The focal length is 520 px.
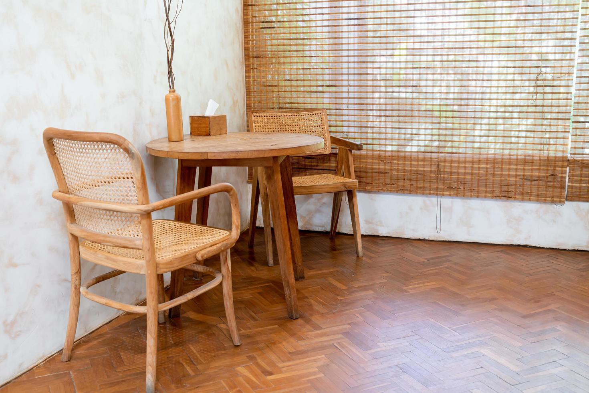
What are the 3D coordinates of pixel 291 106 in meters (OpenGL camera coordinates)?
(-0.03, 0.68, -3.90)

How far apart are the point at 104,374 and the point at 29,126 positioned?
103 centimetres

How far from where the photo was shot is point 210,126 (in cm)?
286

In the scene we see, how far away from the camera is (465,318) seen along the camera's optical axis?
2.52 metres

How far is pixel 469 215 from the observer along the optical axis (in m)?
3.67

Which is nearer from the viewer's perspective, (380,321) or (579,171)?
(380,321)

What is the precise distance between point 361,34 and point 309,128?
803mm

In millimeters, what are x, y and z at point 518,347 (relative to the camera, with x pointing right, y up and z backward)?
(969, -653, -2238)

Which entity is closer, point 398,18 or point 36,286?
point 36,286

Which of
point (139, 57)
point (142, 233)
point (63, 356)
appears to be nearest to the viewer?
point (142, 233)

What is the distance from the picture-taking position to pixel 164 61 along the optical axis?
286 centimetres

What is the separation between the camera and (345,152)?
3.55 meters

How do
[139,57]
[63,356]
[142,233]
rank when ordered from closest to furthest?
[142,233] → [63,356] → [139,57]

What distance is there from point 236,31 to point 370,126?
3.94ft

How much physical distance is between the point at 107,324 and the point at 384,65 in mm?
2459

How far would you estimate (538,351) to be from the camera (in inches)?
86.7

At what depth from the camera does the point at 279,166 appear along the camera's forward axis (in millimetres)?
2459

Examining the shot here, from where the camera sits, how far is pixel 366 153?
12.5 feet

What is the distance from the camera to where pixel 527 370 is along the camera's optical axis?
206 centimetres

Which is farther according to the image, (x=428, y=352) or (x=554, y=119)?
(x=554, y=119)

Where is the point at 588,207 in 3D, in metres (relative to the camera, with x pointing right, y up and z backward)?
(1.95, -0.07, -3.42)

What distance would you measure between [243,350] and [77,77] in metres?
1.39

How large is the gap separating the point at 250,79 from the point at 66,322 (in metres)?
2.32
